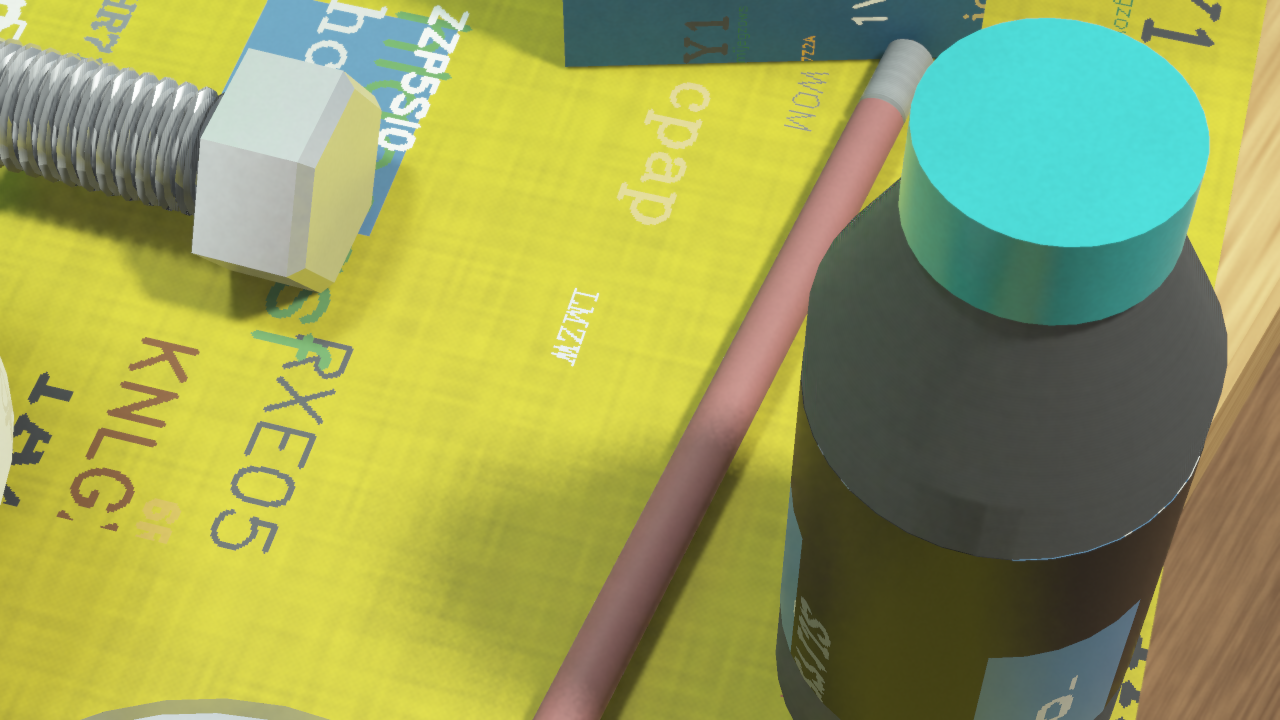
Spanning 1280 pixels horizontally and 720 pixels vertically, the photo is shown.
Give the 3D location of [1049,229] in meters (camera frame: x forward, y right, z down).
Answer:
(0.242, 0.040, -0.013)

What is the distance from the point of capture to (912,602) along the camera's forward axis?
28.6 cm

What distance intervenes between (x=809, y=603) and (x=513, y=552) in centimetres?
5.8

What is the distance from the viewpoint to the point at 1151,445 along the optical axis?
265 mm

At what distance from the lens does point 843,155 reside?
38.2cm

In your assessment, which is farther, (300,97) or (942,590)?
(300,97)

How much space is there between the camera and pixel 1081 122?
0.820ft

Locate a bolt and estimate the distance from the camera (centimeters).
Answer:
(206, 151), 35.5 centimeters

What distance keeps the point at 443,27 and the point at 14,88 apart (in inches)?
2.87

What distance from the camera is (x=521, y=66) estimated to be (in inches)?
15.88

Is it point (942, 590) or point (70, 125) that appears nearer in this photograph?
point (942, 590)

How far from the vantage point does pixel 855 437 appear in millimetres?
270

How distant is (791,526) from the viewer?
307 mm

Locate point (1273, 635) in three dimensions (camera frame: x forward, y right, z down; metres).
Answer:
(1.051, 0.268, 0.117)

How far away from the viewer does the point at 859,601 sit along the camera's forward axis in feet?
0.964

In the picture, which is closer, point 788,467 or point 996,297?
point 996,297

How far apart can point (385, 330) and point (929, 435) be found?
0.427 feet

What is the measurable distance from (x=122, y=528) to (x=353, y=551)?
0.033m
